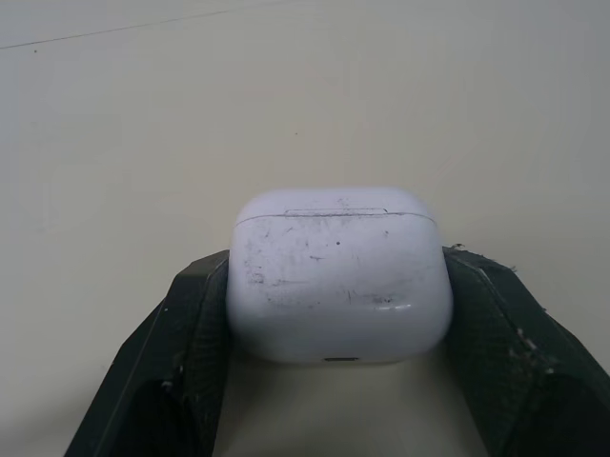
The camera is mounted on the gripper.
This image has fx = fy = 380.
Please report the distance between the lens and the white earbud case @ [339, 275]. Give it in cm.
~7.6 centimeters
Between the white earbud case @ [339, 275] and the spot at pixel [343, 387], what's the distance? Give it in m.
~0.030 meters
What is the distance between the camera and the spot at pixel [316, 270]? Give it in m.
~0.077 meters
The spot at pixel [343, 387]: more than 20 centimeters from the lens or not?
no
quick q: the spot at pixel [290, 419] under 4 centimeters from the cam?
no
